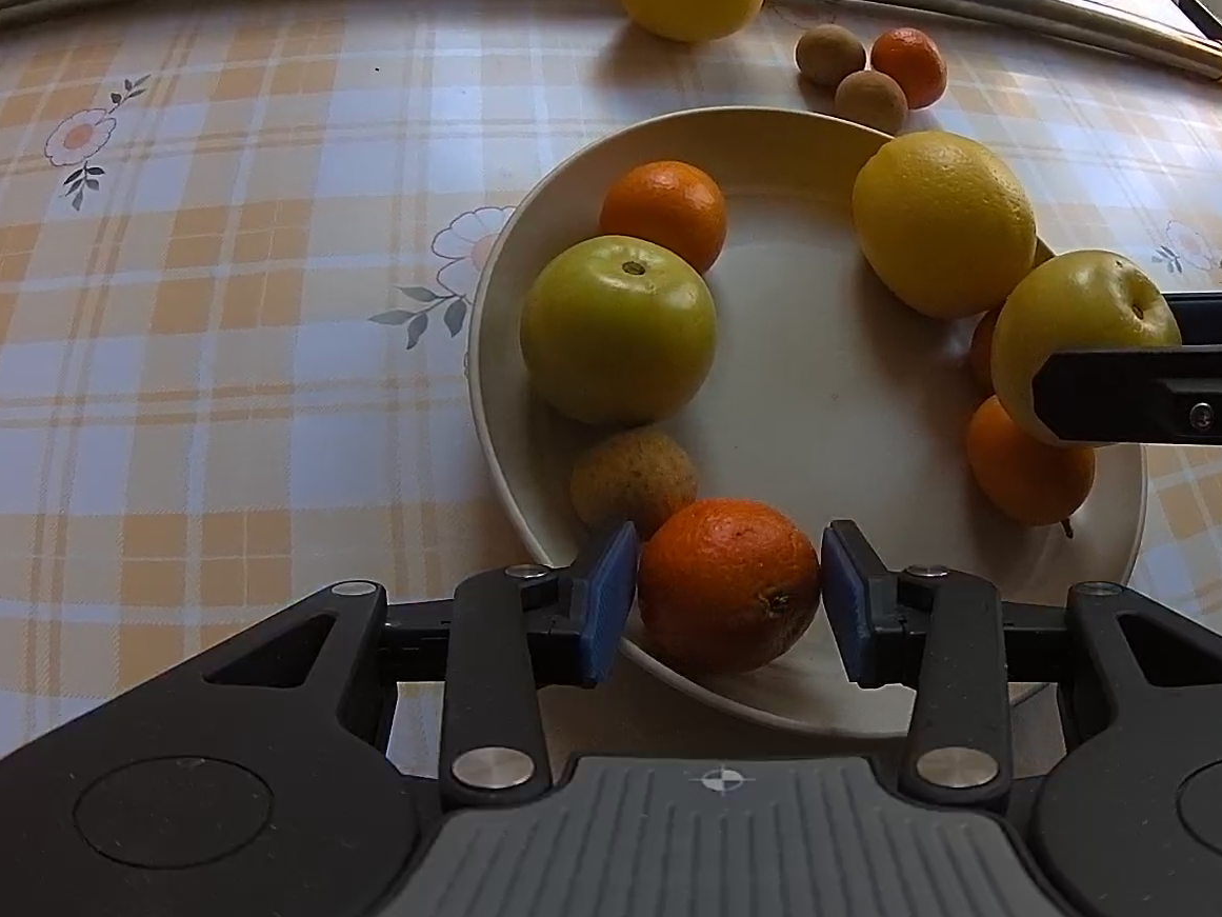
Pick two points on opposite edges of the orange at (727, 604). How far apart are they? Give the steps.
Actual span ≈ 3.3 cm
Edge pixels: (727, 498), (727, 672)
Apparent span = 672 - 498 = 174 px
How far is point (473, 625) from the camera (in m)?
0.09
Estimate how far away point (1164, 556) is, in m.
0.23
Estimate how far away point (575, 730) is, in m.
0.16
